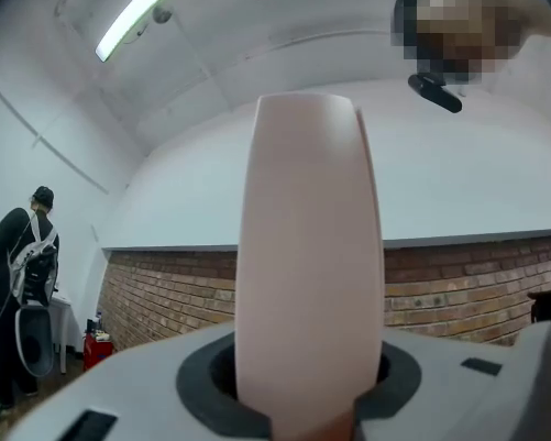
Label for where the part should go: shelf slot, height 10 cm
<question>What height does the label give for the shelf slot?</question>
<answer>The label gives a height of 10 cm.</answer>
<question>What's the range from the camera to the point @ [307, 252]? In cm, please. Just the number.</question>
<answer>6.3</answer>
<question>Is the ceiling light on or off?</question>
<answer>Switched on</answer>
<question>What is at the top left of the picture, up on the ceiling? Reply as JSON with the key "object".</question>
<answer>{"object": "ceiling light"}</answer>
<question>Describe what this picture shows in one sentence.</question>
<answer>A pale pink gripper finger fills the middle of a wide-angle view of a white-walled room with a strip of brick along the lower wall, with someone in black standing at the left and a blurred-out head at the top right.</answer>
